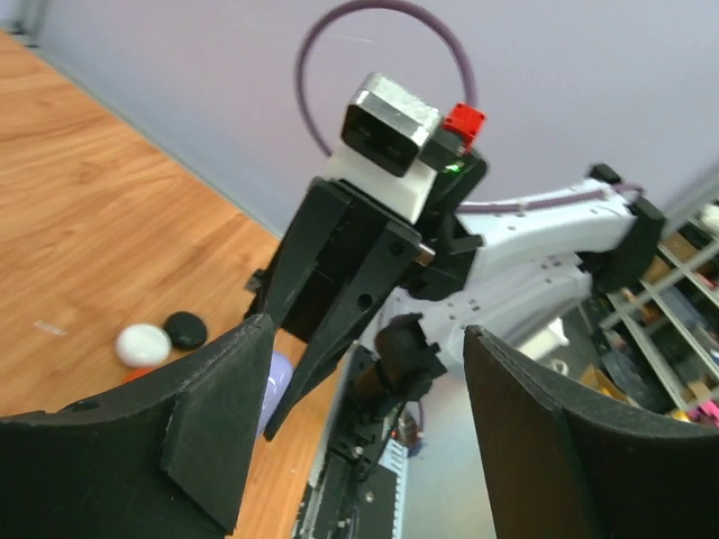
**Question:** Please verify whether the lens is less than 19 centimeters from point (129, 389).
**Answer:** yes

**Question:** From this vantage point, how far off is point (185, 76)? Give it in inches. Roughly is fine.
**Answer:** Maybe 29 inches.

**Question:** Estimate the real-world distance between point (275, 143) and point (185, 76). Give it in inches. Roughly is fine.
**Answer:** Roughly 7 inches in a straight line.

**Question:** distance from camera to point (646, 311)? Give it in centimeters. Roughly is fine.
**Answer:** Looks like 447 centimeters.

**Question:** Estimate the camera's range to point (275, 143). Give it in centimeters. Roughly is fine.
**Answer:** Roughly 77 centimeters from the viewpoint.

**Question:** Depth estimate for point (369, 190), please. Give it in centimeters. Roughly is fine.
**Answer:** Maybe 24 centimeters.

